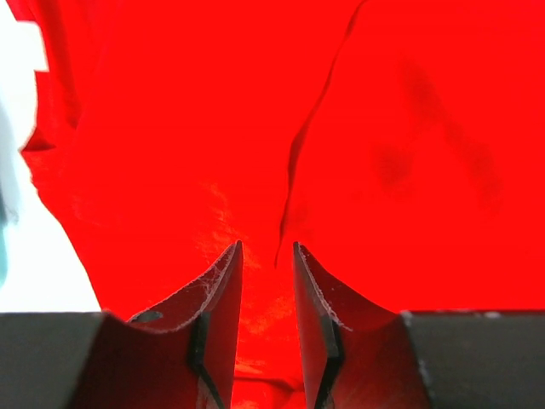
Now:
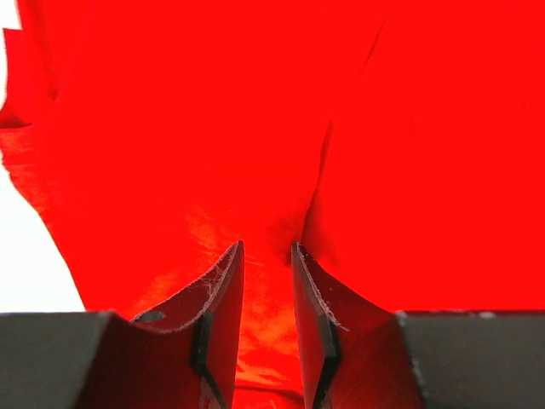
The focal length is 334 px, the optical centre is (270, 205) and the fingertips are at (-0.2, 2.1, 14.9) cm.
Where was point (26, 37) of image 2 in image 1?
[51, 74]
